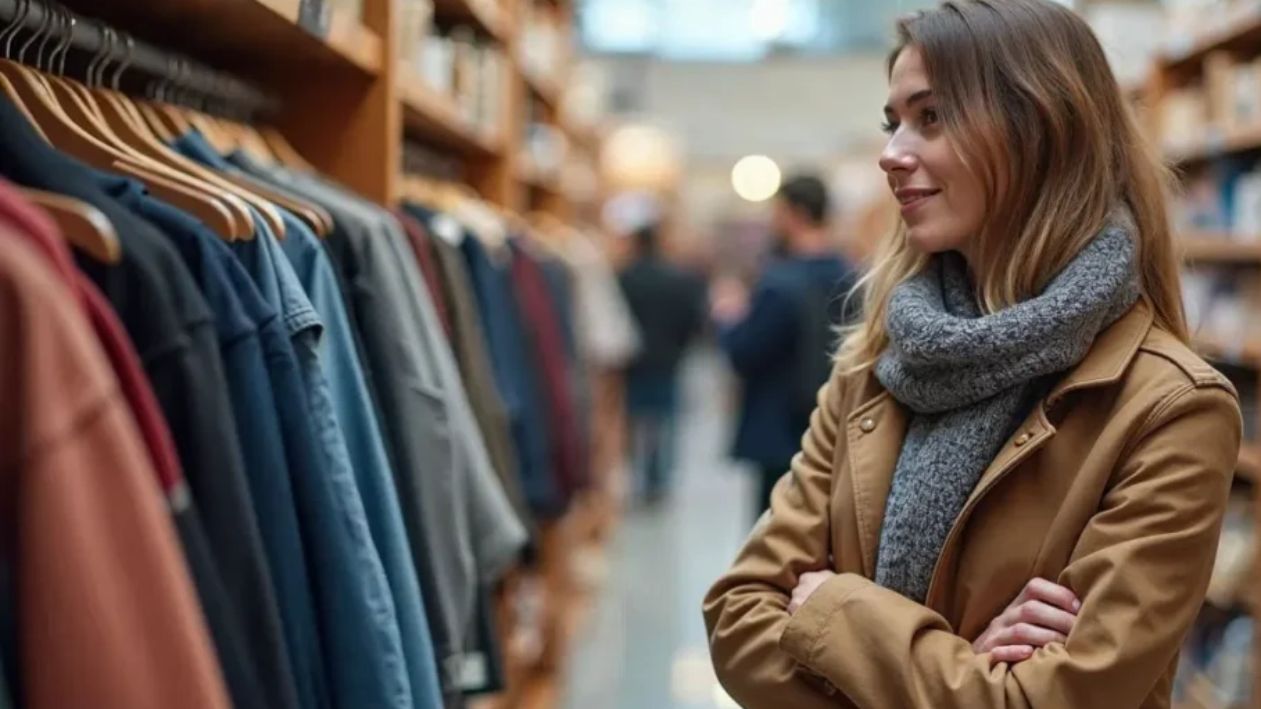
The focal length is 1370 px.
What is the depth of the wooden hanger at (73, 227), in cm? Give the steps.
Opposite edges: (14, 187), (119, 260)
Physical size ≈ 11.2 cm
Size in pixels = sqrt((119 - 14)^2 + (260 - 187)^2) = 128 px
Depth = focal length * physical size / size in pixels = 1370 * 11.2 / 128 = 119.9 cm
